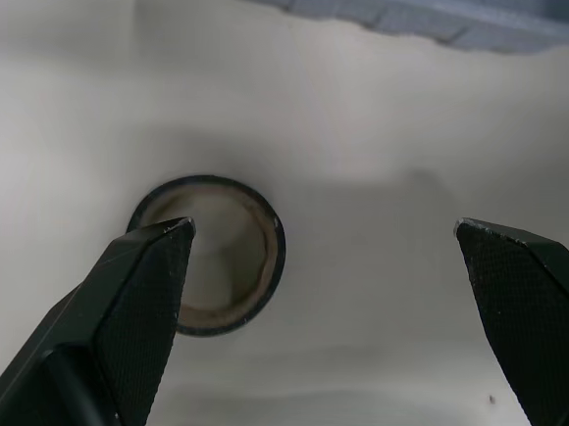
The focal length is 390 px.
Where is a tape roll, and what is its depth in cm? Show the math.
Position in the image: (239, 244)
Opposite edges: (180, 178), (250, 319)
Size in the image = √((250 − 180)² + (319 − 178)²) = 157 px
Physical size ≈ 4.4 cm
Depth = focal length × physical size / size in the image = 390 × 4.4 / 157 = 10.9 cm
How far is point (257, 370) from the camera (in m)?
0.10
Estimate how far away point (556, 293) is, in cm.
6.6
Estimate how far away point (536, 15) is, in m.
0.12
